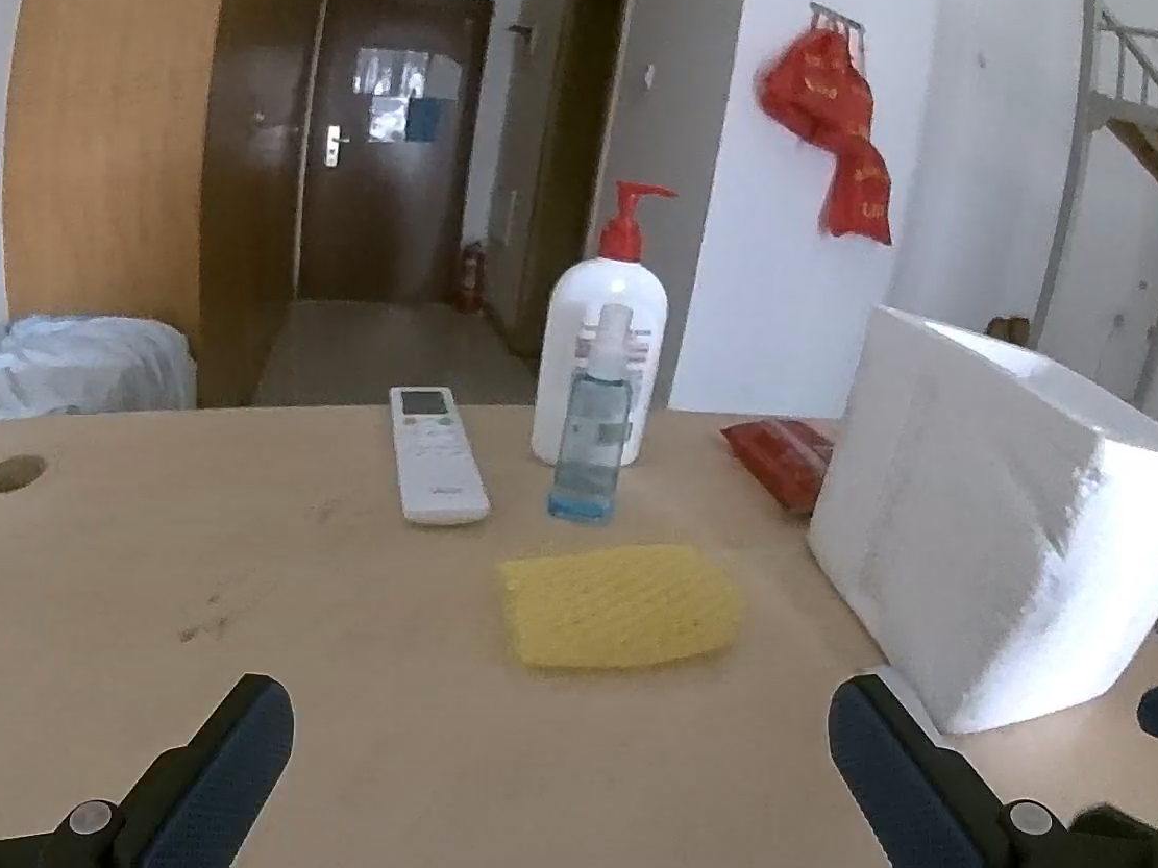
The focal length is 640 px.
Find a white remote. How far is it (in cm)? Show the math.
Pixel: (435, 453)
Endpoints: (395, 462), (471, 449)
Apparent size = sqrt((471 - 395)**2 + (462 - 449)**2) = 77 px
True size ~ 5.0 cm
Distance = focal length * true size / apparent size = 640 * 5.0 / 77 = 41.6 cm
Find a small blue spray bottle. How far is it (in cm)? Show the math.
Pixel: (595, 435)
Endpoints: (578, 522), (620, 304)
Apparent size = sqrt((620 - 578)**2 + (522 - 304)**2) = 222 px
True size ~ 13.0 cm
Distance = focal length * true size / apparent size = 640 * 13.0 / 222 = 37.5 cm
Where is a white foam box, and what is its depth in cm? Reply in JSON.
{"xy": [1008, 523], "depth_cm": 22.3}
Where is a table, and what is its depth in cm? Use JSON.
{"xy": [242, 600], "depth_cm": 27.7}
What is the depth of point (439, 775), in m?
0.21
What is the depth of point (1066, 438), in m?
0.19
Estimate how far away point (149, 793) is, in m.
0.07
